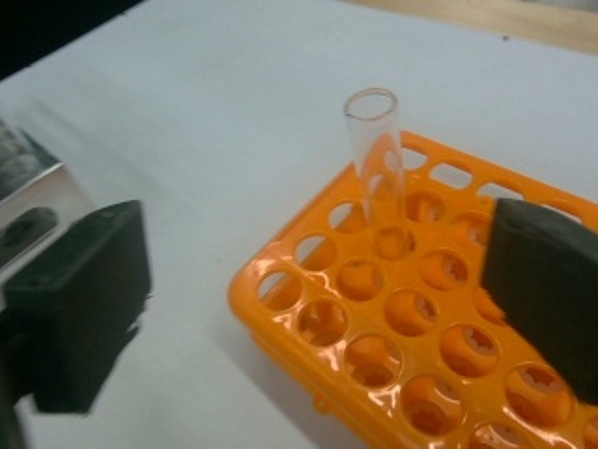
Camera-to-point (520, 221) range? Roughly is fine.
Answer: I'd estimate 8 cm.
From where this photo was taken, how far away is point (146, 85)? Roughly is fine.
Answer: Somewhere near 37 cm.
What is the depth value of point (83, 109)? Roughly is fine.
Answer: Point (83, 109) sits about 36 cm away.
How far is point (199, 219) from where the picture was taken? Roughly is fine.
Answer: It's roughly 26 cm from the lens.
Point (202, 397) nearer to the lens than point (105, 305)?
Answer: no
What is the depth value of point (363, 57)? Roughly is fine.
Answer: It's about 34 cm away.
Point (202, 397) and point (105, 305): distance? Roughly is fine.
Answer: approx 13 cm
